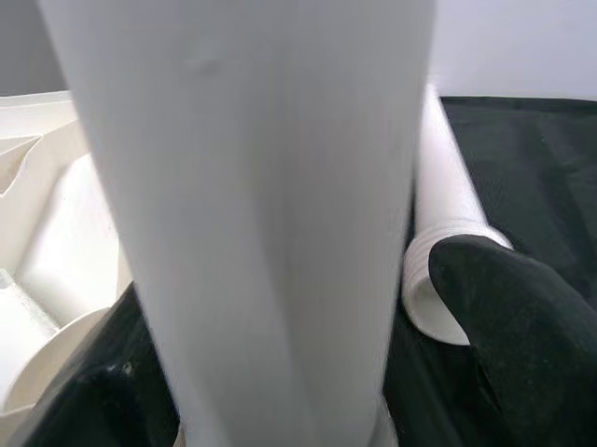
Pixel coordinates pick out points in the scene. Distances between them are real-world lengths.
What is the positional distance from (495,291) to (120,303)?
0.070 meters

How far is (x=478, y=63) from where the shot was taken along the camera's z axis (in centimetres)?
35.9

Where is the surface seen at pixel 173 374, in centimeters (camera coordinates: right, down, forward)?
(-2.2, 2.7, 6.6)

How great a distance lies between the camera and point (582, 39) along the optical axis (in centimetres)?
32.9

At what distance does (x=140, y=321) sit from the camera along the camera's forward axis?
6.4 cm

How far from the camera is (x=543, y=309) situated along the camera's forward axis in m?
0.062

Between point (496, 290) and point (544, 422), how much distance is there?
2.2 centimetres

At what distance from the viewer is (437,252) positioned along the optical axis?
0.307 feet

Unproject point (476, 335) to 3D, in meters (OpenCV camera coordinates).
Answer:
(0.037, 0.025, 0.079)

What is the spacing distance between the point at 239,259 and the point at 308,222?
0.47 inches

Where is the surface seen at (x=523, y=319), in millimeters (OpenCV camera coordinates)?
(39, 17, 64)

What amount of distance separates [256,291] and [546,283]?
52 millimetres

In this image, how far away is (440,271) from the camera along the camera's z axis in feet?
0.292

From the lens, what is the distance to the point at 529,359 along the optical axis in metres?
0.061

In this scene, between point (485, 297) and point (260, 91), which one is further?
point (485, 297)

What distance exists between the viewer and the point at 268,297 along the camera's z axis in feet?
0.178

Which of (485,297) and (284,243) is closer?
(284,243)

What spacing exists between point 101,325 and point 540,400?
0.074 meters

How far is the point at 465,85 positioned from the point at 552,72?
0.074 metres

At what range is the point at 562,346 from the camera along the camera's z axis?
57mm
